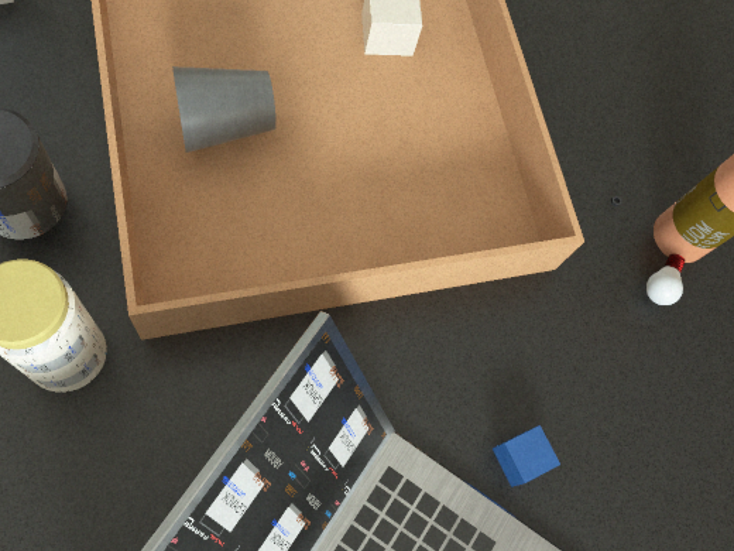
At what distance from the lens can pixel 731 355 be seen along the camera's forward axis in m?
0.76

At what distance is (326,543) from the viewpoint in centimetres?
63.5

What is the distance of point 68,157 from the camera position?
730 millimetres

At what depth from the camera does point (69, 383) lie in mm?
632

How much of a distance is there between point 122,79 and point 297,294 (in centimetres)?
29.9

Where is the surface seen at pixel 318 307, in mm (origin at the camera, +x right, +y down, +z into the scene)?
(-45, 29, 706)

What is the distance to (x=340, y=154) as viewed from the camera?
768 mm

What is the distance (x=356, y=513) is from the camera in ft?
2.12

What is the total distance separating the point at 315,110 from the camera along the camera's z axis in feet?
2.56

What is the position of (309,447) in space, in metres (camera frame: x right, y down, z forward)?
(-0.042, 0.125, 0.562)

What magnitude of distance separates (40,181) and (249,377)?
0.24m

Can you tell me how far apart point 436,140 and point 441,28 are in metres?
0.14

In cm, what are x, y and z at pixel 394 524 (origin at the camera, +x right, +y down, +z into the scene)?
(2.3, 20.9, 64.7)

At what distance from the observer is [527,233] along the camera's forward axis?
0.77 m

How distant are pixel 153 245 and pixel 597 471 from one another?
457 millimetres

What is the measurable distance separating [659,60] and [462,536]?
57.9cm

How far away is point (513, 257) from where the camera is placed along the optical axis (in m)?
0.69
